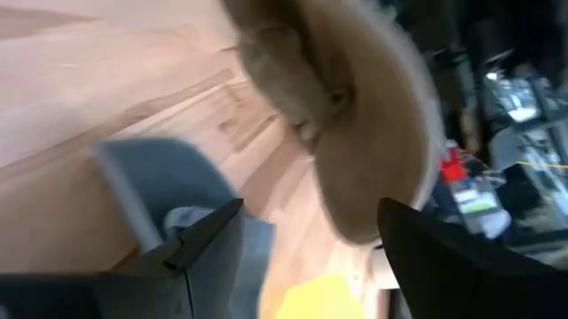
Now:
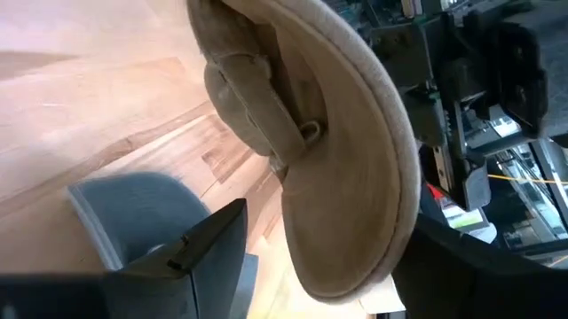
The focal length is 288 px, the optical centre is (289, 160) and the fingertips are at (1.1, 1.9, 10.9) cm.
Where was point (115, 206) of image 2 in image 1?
[137, 167]
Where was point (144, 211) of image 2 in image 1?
[165, 174]
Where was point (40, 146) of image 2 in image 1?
[62, 105]
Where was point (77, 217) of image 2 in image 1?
[101, 175]
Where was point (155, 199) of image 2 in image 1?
[175, 164]
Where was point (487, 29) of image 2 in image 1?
out of view
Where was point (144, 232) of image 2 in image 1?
[165, 194]
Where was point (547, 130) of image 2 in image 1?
out of view
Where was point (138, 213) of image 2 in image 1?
[160, 176]
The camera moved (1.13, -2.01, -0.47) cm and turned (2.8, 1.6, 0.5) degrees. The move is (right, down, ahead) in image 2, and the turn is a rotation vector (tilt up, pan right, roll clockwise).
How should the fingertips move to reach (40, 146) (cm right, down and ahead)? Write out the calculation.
In image 1: (62, 105)
Lens distortion: small
With the camera's turn undone = (62, 105) rotated by (-2.8, -1.6, -0.5) degrees = (50, 120)
Disparity in y = 120 - 146 = -26 px
Pixels from centre = 120 - 160 = -40 px
Depth = (focal length * move down - pixels from centre * move ahead) / disparity = (288 * (-2.01) - (-40) * (-0.47)) / (-26) = (-578.88 - 18.8) / (-26) = -597.68 / (-26) = 23.0 cm
Right of the camera: about -20.2 cm
Down from the camera: about -1.1 cm
Offset = (right, down, depth) - fingertips = (-20.2, -1.1, 23.0) - (1.1, 1.9, 10.9) = (-21.3, -3.0, 12.1) cm
Between the fingers? no
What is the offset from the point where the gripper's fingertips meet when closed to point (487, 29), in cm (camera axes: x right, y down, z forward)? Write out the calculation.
In image 1: out of view, so can't triangulate
Depth: about 14.8 cm
Right of the camera = (x - centre x) * depth / focal length = (487 - 289) * 14.8 / 288 = 10.2 cm
Down from the camera = (y - centre y) * depth / focal length = (29 - 160) * 14.8 / 288 = -6.7 cm
Offset = (right, down, depth) - fingertips = (10.2, -6.7, 14.8) - (1.1, 1.9, 10.9) = (9.1, -8.6, 3.9) cm
Between the fingers? no
